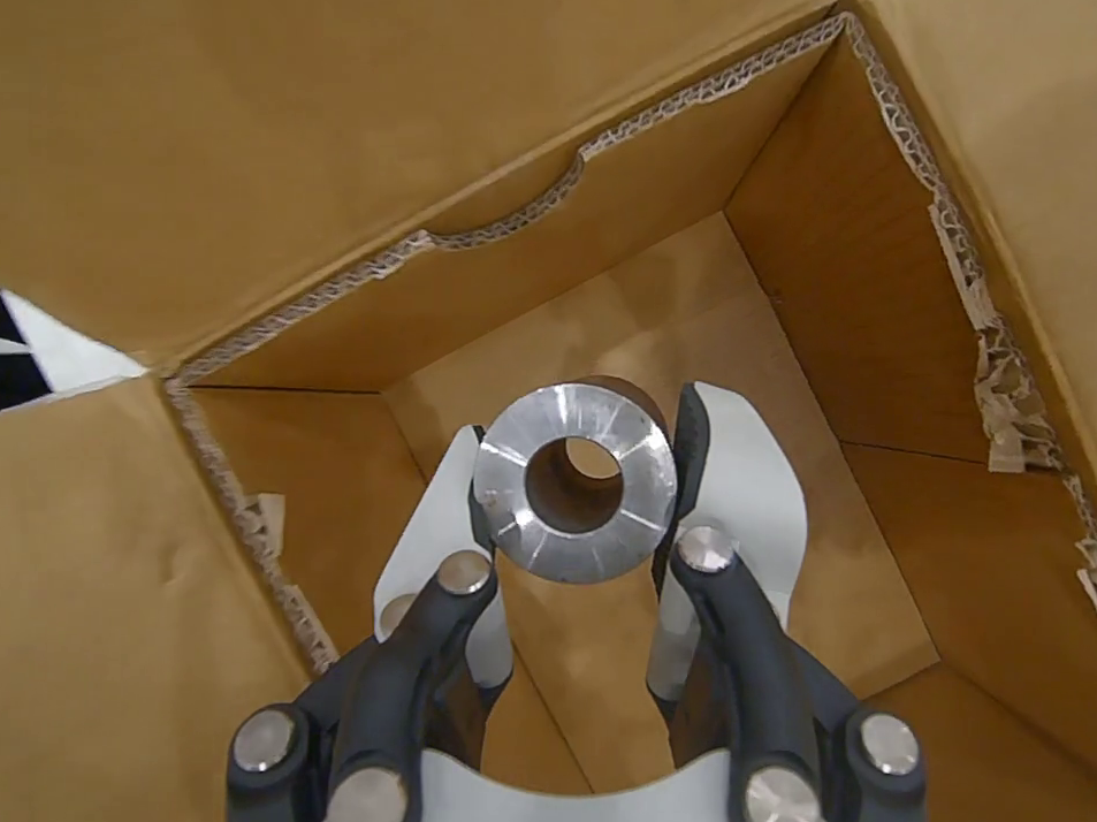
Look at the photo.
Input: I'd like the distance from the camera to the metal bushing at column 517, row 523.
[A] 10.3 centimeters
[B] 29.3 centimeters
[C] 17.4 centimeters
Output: [A] 10.3 centimeters
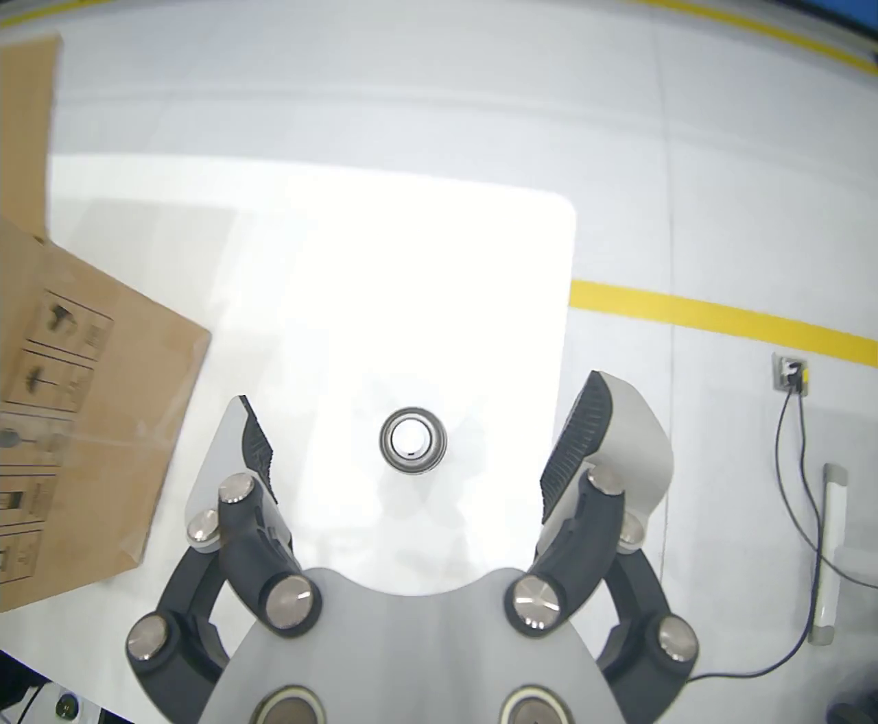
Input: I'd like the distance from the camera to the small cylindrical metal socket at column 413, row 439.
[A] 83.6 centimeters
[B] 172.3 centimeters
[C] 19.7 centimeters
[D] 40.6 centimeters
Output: [C] 19.7 centimeters
